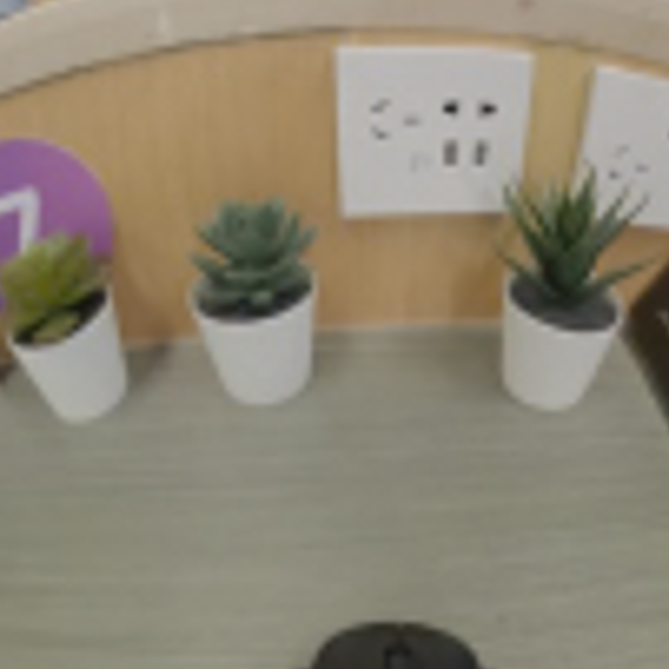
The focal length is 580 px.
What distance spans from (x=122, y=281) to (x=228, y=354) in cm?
9.2

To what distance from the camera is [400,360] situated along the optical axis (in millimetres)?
318

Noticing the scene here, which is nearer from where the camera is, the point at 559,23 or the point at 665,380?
the point at 559,23

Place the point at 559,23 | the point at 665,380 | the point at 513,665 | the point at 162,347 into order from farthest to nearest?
the point at 162,347
the point at 665,380
the point at 559,23
the point at 513,665

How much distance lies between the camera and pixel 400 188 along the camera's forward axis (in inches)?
10.91

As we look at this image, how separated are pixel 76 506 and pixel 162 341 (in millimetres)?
119

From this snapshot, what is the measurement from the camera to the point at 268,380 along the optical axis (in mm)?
285

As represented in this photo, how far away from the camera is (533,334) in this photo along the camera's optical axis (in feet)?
0.85

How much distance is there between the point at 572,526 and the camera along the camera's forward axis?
22.9 centimetres

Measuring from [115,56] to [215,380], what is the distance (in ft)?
0.60

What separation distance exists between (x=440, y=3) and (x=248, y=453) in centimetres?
22.8

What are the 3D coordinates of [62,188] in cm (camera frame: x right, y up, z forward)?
(-14.3, 8.3, 27.7)

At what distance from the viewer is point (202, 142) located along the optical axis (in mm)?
267

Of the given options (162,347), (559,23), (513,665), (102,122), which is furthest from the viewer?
(162,347)

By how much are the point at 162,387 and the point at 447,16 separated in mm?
238

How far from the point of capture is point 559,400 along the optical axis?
10.98 inches

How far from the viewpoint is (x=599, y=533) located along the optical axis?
0.23 metres

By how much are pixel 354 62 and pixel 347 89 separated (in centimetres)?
1.3

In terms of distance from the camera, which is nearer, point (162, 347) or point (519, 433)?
point (519, 433)

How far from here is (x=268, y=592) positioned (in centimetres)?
21.5

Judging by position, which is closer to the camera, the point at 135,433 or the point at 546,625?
the point at 546,625

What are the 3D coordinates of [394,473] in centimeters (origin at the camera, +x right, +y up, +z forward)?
(2.7, -6.3, 25.8)

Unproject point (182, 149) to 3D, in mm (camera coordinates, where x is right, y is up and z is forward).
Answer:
(-75, 94, 269)
